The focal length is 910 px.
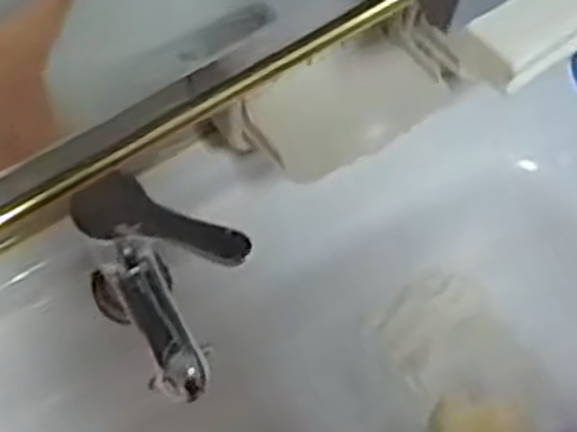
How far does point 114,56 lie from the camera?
0.849 m

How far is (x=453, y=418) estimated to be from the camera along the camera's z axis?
740 millimetres

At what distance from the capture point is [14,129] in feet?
1.905

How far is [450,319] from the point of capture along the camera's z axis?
2.464 ft

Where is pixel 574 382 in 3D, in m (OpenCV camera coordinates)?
(0.226, 0.132, 0.725)

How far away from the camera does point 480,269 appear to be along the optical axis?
2.453 feet

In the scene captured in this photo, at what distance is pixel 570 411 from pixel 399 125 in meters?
0.308

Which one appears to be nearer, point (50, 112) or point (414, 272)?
point (50, 112)

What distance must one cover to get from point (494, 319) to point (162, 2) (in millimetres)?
405

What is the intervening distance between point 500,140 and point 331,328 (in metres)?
0.201

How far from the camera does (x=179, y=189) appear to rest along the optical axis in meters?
0.735

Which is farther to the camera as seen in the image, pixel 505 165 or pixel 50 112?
pixel 505 165

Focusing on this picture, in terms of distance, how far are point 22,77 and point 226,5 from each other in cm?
29.5

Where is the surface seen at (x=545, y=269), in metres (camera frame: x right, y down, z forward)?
(0.203, 0.044, 0.733)

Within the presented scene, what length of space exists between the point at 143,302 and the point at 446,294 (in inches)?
11.93

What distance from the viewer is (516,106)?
0.728 m

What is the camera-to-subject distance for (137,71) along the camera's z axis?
2.818 ft

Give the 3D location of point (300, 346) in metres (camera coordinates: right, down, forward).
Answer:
(0.010, 0.110, 0.757)

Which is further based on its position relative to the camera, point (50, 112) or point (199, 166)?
point (199, 166)

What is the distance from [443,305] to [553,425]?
12.8 centimetres

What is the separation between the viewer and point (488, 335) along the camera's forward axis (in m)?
0.746
